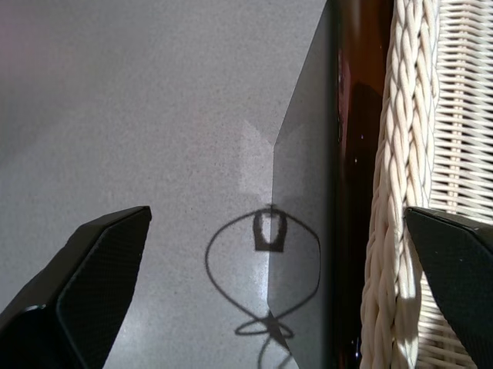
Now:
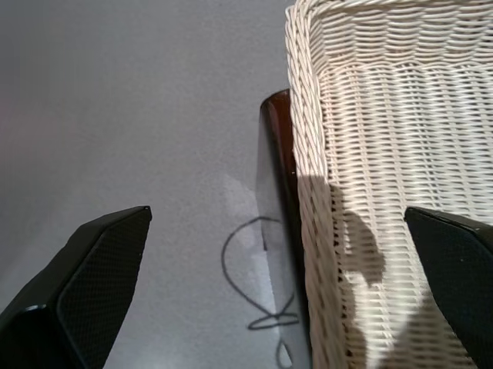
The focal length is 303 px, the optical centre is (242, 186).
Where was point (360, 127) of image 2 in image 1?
[465, 34]
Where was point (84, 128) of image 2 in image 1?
[102, 41]
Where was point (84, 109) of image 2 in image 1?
[106, 20]
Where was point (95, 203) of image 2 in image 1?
[98, 123]
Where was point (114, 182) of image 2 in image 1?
[123, 105]
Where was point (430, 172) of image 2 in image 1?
out of view
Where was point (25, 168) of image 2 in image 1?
[30, 71]
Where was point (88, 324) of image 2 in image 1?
on the gripper
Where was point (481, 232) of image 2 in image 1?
on the gripper
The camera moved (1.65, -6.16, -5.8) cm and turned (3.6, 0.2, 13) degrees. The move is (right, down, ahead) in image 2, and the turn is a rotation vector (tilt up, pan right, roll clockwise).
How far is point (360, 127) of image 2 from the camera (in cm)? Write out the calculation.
Same point in image 1: (465, 34)
Lens distortion: small
Without the rotation = (465, 34) rotated by (-3.6, -0.2, -13) degrees = (420, 13)
Parallax in y = 13 - 127 = -114 px
Pixels from centre = 13 - 186 = -173 px
Depth = (focal length * move down - pixels from centre * move ahead) / parallax = (303 * (-6.16) - (-173) * (-5.8)) / (-114) = (-1866.48 - 1003.4) / (-114) = -2869.88 / (-114) = 25.2 cm
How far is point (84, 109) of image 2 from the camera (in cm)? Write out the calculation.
Same point in image 1: (106, 20)
Lens distortion: small
Without the rotation = (106, 20) rotated by (-3.6, -0.2, -13) degrees = (78, 77)
Parallax in y = 77 - 109 = -32 px
Pixels from centre = 77 - 186 = -109 px
Depth = (focal length * move down - pixels from centre * move ahead) / parallax = (303 * (-6.16) - (-109) * (-5.8)) / (-32) = (-1866.48 - 632.2) / (-32) = -2498.68 / (-32) = 78.1 cm
